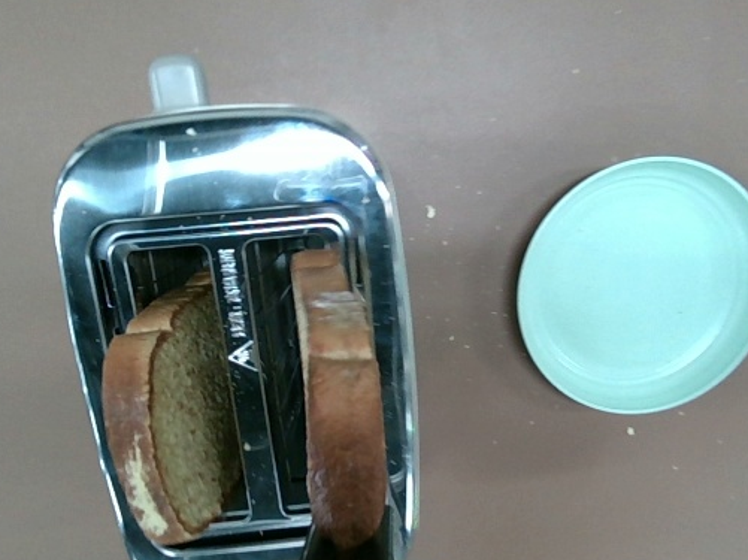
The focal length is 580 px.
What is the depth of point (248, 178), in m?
0.242
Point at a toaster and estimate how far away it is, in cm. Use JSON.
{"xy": [182, 190], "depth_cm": 24.1}
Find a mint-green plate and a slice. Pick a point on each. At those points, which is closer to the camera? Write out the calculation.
Mint-green plate: pixel (647, 287), depth ≈ 45.2 cm
Slice: pixel (166, 392), depth ≈ 24.0 cm
Comparison: 24.0 < 45.2
Answer: slice
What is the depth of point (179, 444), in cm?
25.0
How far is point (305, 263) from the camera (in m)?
0.212
